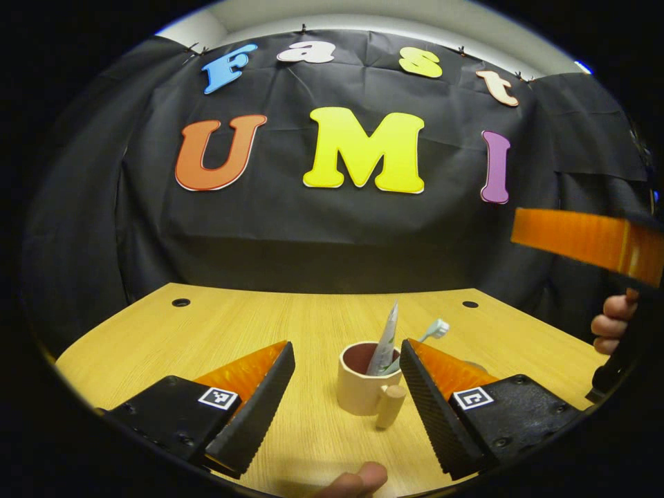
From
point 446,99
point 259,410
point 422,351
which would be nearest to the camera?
point 259,410

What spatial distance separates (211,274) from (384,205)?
0.541 metres

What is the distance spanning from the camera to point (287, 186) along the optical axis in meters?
0.564

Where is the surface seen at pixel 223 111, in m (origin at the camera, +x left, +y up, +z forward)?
(0.358, 0.497, 0.513)

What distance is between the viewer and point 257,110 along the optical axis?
1.722 feet

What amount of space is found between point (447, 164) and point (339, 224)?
0.401 metres

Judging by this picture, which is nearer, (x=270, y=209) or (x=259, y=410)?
(x=259, y=410)

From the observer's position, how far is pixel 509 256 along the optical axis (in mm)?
623

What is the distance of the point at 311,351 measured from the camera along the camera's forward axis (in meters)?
0.333

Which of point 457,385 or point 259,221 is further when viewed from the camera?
point 259,221

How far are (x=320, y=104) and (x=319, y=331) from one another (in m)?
0.677

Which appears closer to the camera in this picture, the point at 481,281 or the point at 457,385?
the point at 457,385

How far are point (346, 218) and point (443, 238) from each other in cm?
30.3

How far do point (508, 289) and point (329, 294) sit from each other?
687mm

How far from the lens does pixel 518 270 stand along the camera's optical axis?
63.2 cm

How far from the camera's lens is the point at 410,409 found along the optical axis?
0.192m

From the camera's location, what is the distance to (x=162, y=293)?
469mm

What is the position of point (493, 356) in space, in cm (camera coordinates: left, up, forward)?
(-28.9, -22.2, 27.5)

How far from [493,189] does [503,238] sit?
8.03 inches

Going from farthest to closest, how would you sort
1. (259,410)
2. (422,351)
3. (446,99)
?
(446,99) → (422,351) → (259,410)

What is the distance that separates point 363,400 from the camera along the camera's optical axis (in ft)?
0.602

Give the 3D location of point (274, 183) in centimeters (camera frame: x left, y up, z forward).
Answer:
(15.6, 20.0, 56.1)

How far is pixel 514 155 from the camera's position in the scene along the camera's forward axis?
0.543 metres
